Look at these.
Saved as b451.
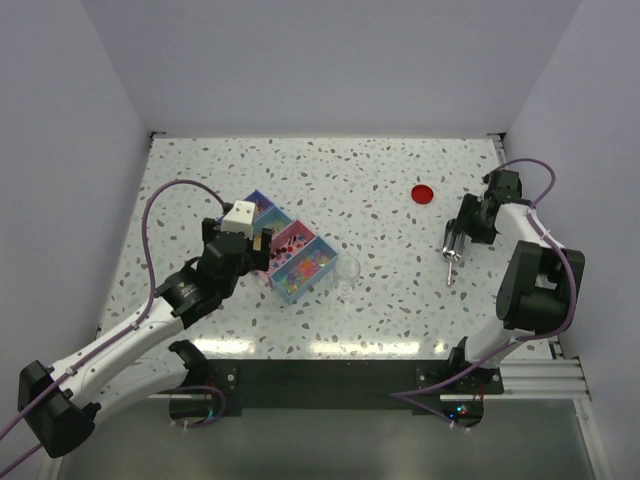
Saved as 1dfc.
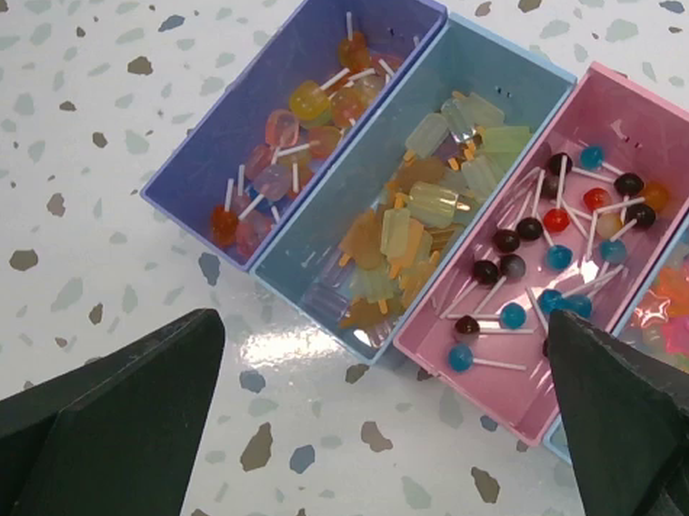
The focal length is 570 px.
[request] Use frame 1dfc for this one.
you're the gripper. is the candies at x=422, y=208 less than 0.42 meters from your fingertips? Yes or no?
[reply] Yes
